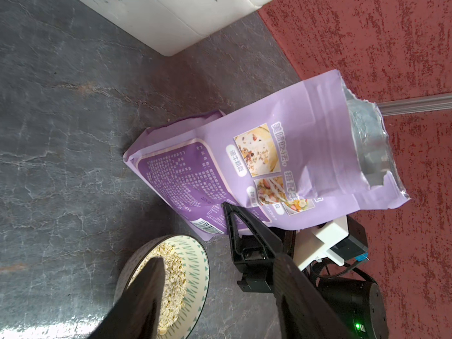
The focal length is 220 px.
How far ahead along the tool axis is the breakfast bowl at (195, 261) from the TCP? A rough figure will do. 5 in ahead.
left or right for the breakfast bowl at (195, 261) Confirmed: left.
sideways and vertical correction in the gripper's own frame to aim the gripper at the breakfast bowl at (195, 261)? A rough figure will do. Shift 1 in to the left and 7 in down.
